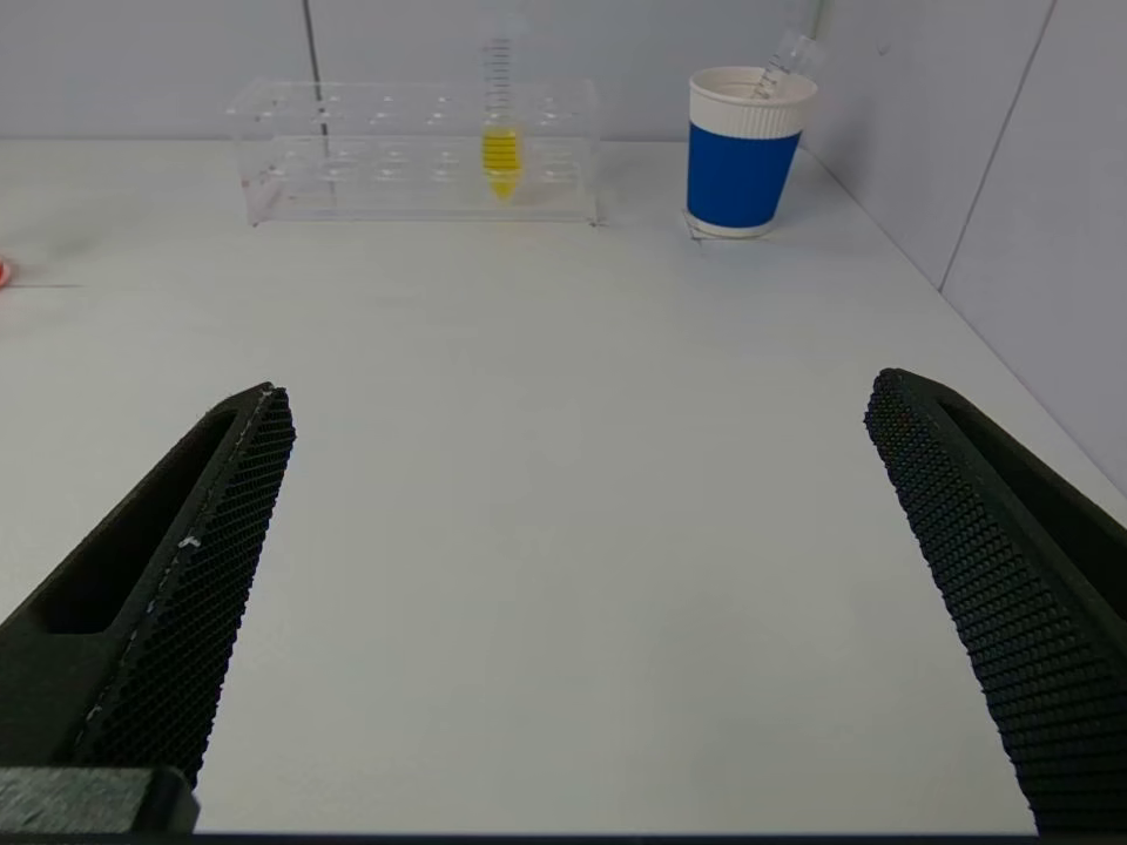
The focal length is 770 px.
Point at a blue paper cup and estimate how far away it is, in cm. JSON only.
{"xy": [747, 127], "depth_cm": 45.2}
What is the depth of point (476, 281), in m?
0.454
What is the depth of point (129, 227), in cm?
51.2
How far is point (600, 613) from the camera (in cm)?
26.5
